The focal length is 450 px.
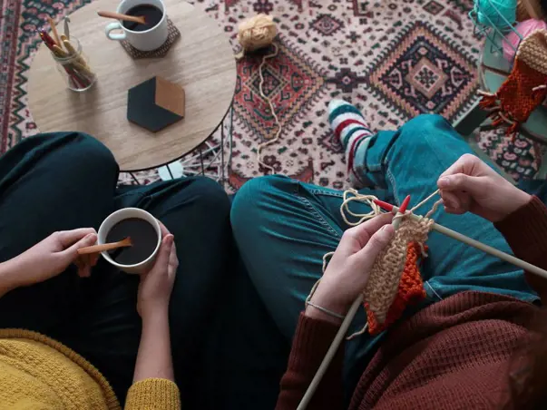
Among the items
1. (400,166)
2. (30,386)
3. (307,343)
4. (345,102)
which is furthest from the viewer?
(345,102)

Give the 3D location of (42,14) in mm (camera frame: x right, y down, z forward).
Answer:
(-817, -674, 1575)

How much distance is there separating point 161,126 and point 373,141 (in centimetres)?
52

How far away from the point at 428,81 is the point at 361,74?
22 cm

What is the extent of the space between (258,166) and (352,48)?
0.53 meters

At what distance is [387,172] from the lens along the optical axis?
103 cm

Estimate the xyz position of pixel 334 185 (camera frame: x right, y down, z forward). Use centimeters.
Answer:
(19, -6, 141)

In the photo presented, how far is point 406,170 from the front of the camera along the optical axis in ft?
3.14

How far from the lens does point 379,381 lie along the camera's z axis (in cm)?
66

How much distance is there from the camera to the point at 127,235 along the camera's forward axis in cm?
80

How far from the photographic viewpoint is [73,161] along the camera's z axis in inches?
34.5

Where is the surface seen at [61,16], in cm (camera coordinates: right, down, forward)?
(-74, -66, 156)

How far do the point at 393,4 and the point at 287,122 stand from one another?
58cm

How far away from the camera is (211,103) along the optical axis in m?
1.01

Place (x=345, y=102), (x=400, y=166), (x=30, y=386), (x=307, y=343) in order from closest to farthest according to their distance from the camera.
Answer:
(x=30, y=386), (x=307, y=343), (x=400, y=166), (x=345, y=102)

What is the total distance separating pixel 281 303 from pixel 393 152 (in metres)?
0.44

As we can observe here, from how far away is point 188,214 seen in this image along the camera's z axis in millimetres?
898

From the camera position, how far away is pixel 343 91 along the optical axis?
150 cm

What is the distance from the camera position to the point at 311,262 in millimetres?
846

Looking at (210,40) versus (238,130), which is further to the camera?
(238,130)

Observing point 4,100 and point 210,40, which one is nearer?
point 210,40

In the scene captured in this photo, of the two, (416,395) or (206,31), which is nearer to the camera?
(416,395)

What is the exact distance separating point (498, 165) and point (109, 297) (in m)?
1.21
